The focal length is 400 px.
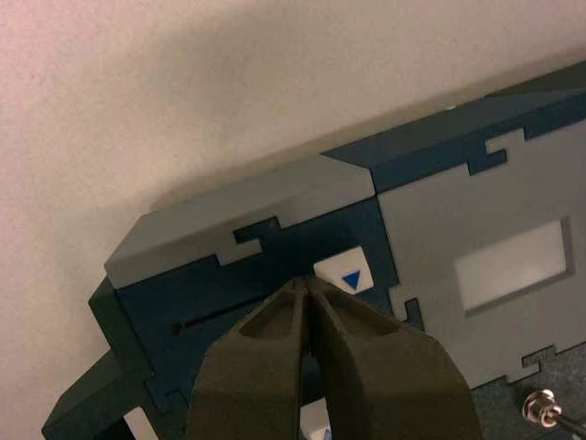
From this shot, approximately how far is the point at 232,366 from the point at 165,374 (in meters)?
0.08

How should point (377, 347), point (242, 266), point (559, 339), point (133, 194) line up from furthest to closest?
point (133, 194) > point (559, 339) > point (242, 266) > point (377, 347)

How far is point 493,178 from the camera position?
0.15m

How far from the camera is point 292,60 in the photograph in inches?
8.38

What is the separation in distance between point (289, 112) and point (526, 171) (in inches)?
4.68

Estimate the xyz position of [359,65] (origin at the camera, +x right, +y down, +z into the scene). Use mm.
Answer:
(36, -85, 220)

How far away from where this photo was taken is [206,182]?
21.9cm

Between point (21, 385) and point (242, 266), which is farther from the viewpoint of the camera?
point (21, 385)

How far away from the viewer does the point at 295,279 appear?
0.13 metres

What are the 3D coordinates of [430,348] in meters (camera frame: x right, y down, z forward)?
(0.028, 0.027, 0.082)

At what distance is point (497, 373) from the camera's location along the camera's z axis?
6.95 inches

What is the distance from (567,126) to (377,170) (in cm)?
7.7

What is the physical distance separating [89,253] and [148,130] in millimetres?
76

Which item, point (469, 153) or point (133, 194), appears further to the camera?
point (133, 194)

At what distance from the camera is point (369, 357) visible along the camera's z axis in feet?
0.26

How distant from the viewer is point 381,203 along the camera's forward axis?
147 millimetres

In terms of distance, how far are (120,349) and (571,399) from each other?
20.3 cm

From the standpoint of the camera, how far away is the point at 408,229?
0.498 feet

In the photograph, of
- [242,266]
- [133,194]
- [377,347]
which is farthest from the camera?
[133,194]

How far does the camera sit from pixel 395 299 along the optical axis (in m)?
0.16

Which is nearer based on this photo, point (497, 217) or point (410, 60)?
point (497, 217)

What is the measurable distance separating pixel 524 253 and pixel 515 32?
143mm

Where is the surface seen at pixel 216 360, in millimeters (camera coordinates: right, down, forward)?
(-15, 28, 78)
